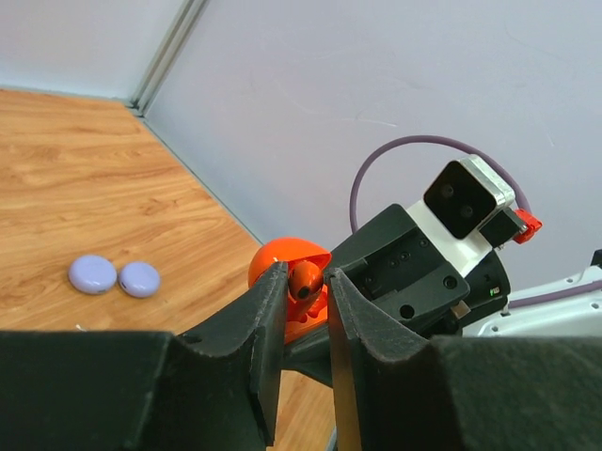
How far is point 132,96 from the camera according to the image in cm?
82.3

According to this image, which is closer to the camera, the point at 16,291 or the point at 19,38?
the point at 16,291

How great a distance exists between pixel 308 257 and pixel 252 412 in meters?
0.085

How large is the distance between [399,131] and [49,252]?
1.871ft

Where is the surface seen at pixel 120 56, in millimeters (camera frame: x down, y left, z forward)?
(-341, 369, 720)

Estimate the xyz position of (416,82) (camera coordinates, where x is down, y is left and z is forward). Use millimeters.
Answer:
(-259, -193, 645)

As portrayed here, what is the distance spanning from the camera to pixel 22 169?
472 millimetres

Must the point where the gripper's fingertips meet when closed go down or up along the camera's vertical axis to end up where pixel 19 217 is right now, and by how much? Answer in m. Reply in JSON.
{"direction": "up", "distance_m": 0.032}

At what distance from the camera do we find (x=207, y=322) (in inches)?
3.48

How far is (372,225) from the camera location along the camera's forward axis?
0.226 meters

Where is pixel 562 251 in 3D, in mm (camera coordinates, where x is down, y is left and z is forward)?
(39, -442, 627)

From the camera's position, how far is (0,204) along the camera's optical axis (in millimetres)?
418

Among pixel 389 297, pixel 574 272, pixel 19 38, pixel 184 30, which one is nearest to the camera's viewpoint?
pixel 389 297

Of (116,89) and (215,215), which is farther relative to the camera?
(116,89)

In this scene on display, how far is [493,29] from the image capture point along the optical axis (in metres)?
0.588

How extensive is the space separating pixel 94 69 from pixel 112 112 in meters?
0.084

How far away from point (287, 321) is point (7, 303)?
341 millimetres

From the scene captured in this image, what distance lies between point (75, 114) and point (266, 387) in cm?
70.5

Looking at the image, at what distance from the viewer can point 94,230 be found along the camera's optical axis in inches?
18.86

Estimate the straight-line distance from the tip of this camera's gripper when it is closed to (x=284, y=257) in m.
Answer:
0.012

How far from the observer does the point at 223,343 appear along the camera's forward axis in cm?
7.3

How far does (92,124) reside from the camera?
2.112 feet

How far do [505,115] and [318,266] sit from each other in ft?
1.914

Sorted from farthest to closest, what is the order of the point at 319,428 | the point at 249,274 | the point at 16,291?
the point at 319,428 > the point at 16,291 > the point at 249,274

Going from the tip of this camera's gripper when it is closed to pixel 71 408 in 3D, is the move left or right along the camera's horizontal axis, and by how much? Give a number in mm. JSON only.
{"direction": "left", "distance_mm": 19}

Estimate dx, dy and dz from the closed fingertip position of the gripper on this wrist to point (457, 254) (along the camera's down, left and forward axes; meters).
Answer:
(-0.002, -0.098, 0.088)
